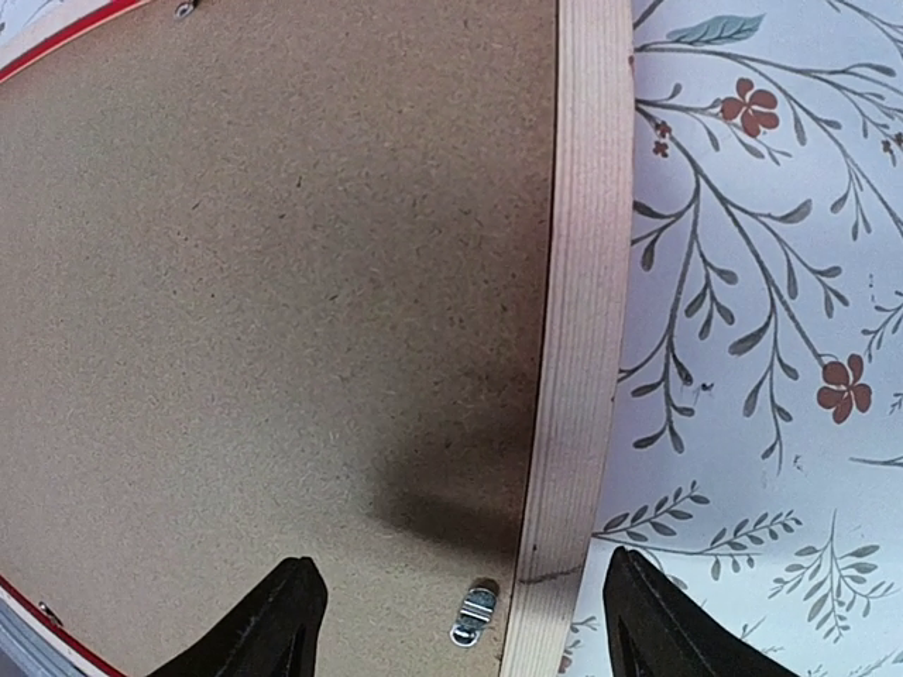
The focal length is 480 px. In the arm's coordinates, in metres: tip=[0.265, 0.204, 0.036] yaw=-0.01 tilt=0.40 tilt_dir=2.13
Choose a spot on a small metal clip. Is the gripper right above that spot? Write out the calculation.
Small metal clip: at (481, 600)
Spot straight below the gripper: (479, 533)
Offset right in the picture: about 0.000 m
Offset up in the picture: about -0.022 m
Picture right, in the arm's axes = (cos(yaw), sin(yaw)) = (cos(-0.01), sin(-0.01)) = (1.000, -0.010)
Picture up, in the arm's axes = (-sin(yaw), cos(yaw)) = (0.010, 1.000)
Move = offset right * picture right + offset up * picture up = 0.000 * (1.000, -0.010) + (-0.022) * (0.010, 1.000) = (0.000, -0.022) m
New position = tip + move = (0.265, 0.204) + (0.000, -0.022) = (0.265, 0.182) m
Distance to move = sqrt(0.000^2 + (-0.022)^2) = 0.022 m
Lined up (within 0.02 m)? 0.022 >= 0.02, so no
